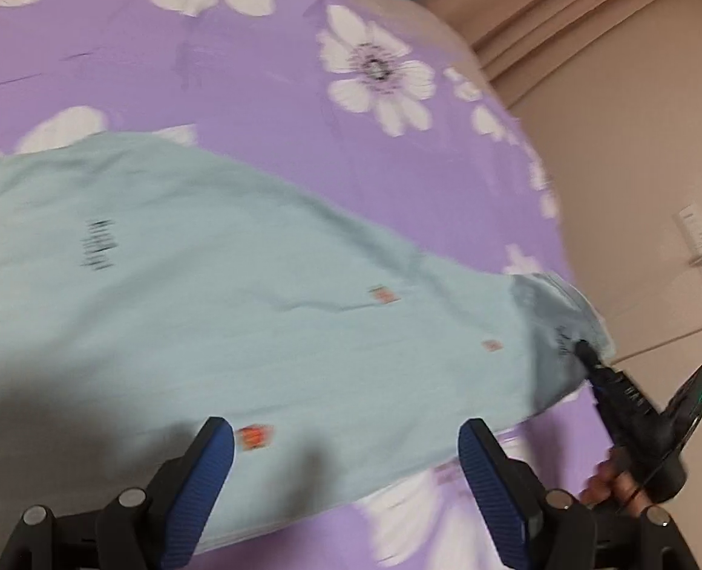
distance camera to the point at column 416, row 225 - 0.36 m.
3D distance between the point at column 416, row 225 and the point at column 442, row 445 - 0.21 m.
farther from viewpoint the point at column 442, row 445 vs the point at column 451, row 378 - The point at column 451, row 378.
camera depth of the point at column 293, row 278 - 0.22 m.
